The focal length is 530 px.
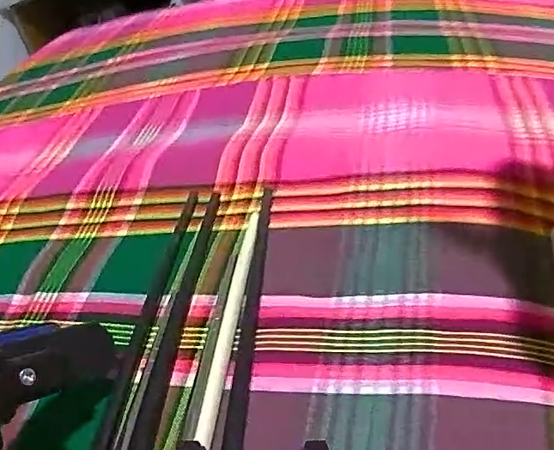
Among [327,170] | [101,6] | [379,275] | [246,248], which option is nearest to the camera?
[379,275]

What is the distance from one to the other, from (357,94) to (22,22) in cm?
130.0

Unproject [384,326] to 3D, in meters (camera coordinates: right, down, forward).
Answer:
(0.035, 0.032, 0.168)

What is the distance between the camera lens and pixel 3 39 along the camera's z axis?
1.216 m

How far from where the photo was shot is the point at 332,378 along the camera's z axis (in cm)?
15.7

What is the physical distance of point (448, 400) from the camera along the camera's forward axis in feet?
0.467

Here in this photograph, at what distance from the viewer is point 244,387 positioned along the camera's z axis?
0.525 feet

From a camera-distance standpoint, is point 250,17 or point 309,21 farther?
point 250,17

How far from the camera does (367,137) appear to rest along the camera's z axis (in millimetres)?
253

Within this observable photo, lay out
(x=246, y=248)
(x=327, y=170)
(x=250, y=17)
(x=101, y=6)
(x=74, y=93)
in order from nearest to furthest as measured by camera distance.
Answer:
1. (x=246, y=248)
2. (x=327, y=170)
3. (x=74, y=93)
4. (x=250, y=17)
5. (x=101, y=6)

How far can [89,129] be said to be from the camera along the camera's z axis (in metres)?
0.330

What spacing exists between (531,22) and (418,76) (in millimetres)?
149

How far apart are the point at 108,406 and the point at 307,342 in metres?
0.071

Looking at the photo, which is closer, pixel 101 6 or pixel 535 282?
pixel 535 282

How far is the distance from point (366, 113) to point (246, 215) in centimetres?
9.2

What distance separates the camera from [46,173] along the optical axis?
296mm

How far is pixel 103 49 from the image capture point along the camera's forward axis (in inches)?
18.69

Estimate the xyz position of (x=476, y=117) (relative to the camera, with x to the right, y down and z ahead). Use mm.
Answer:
(100, -58, 252)

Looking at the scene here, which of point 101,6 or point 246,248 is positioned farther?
point 101,6

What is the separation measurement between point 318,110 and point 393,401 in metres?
0.177

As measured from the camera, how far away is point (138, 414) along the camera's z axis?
0.159 m

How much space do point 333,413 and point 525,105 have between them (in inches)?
7.90

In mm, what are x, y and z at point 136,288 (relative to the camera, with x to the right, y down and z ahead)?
(-56, 25, 205)
